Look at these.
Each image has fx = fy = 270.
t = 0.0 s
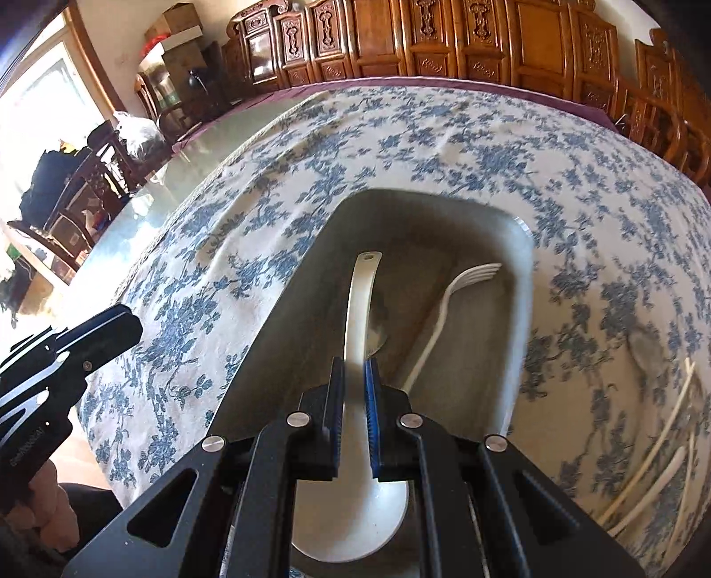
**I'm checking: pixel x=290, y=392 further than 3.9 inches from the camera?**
yep

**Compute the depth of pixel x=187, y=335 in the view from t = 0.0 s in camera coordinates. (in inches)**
about 8.5 inches

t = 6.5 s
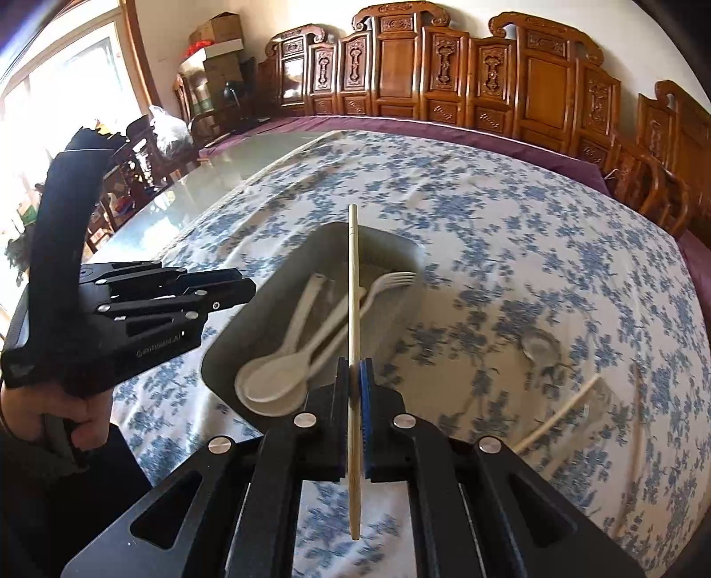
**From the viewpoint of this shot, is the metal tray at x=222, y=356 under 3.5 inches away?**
nope

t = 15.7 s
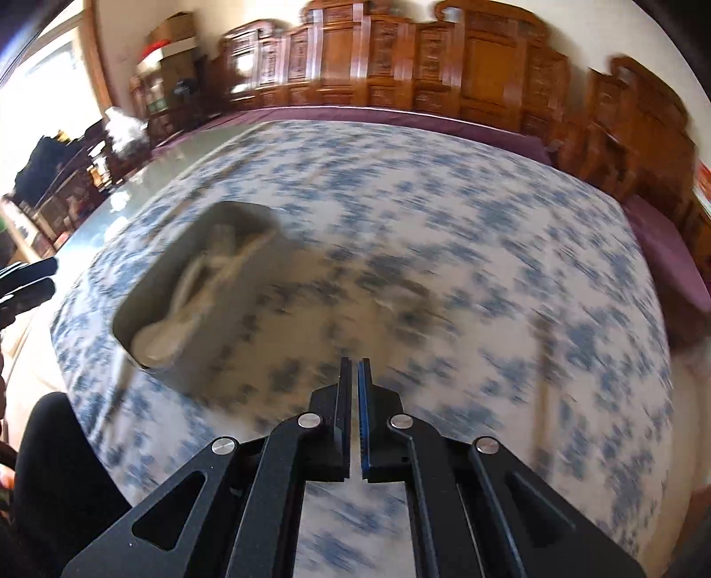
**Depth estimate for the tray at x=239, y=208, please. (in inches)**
about 11.9 inches

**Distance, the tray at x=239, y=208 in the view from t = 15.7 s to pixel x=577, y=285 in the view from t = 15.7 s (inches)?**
about 16.8 inches

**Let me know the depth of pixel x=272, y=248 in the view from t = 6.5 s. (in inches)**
about 14.3 inches

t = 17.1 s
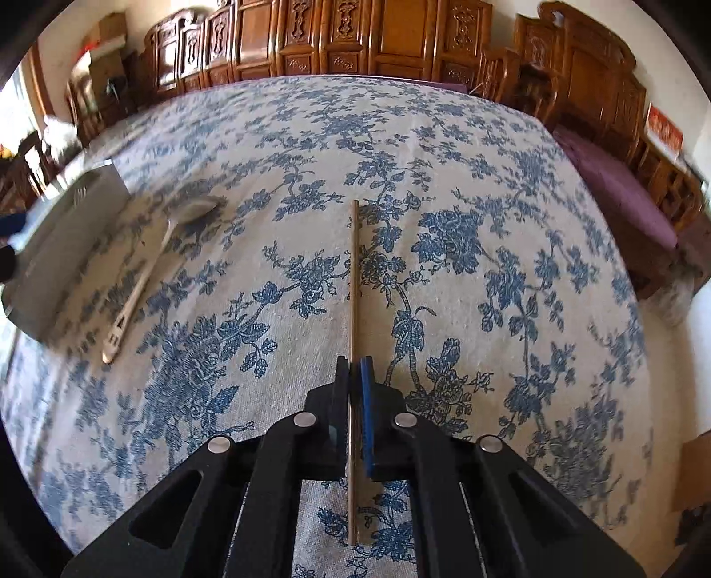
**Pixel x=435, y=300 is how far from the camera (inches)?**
about 6.0 inches

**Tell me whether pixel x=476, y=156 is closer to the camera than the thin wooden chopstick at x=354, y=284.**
nope

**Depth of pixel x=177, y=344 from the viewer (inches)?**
about 5.4 inches

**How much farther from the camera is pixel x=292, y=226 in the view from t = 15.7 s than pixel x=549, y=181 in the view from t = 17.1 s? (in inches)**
4.1 inches

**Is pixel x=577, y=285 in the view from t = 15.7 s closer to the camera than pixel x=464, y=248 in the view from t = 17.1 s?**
nope

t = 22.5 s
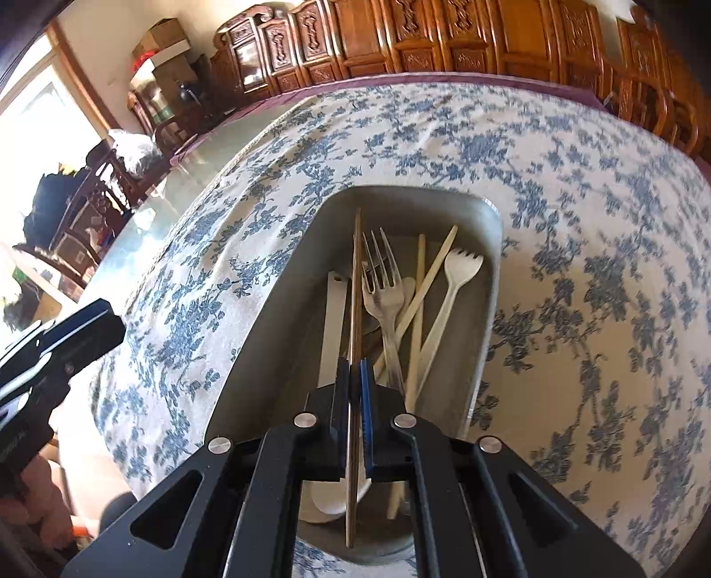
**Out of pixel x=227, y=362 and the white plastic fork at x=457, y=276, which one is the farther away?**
pixel x=227, y=362

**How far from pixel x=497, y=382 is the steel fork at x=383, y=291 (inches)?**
about 3.7 inches

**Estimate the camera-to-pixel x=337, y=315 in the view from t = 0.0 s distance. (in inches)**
about 7.4 inches

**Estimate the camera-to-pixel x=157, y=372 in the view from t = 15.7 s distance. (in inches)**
about 6.8 inches

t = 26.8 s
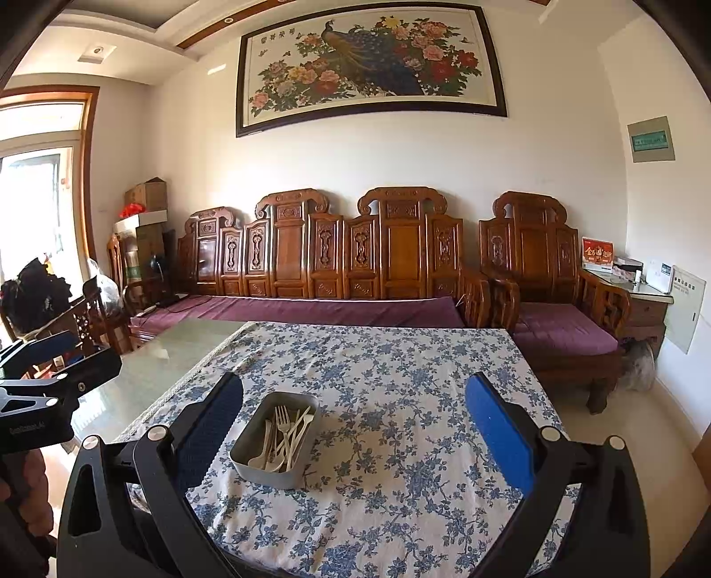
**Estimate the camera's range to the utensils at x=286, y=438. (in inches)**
about 18.5 inches

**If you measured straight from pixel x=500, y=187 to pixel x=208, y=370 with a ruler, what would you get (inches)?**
about 67.7 inches

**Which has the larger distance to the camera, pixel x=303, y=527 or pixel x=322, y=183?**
pixel x=322, y=183

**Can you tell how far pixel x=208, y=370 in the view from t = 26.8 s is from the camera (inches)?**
about 28.6 inches

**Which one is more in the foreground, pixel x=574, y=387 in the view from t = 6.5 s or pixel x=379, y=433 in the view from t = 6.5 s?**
pixel x=379, y=433 in the view from t = 6.5 s

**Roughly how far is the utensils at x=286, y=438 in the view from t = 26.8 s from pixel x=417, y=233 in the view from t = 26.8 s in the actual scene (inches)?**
about 52.2 inches

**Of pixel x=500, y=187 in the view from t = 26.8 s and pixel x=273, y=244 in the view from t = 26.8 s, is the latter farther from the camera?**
yep

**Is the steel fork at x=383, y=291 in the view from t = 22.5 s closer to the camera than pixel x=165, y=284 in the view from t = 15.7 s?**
yep

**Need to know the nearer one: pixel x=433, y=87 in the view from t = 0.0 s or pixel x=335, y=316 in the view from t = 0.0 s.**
pixel x=335, y=316 in the view from t = 0.0 s

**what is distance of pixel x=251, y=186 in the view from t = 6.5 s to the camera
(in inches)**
about 20.3 inches

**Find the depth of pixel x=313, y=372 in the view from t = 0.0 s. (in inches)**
about 6.7 inches

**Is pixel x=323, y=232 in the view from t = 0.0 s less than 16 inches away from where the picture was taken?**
yep

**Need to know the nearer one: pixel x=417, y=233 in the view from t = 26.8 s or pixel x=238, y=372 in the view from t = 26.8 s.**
pixel x=238, y=372 in the view from t = 26.8 s

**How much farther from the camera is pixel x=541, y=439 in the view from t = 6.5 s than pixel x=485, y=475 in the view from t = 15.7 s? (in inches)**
4.4 inches

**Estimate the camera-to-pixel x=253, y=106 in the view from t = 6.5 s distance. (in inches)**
about 58.0 inches

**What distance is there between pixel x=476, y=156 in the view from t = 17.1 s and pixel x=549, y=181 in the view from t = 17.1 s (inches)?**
about 3.8 inches

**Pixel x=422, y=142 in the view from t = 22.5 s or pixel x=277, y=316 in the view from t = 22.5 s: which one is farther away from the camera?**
pixel x=422, y=142 in the view from t = 22.5 s

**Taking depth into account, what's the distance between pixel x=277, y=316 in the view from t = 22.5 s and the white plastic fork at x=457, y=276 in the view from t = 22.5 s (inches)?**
about 4.6 inches

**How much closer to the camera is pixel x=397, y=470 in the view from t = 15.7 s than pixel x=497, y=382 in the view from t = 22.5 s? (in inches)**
3.1 inches

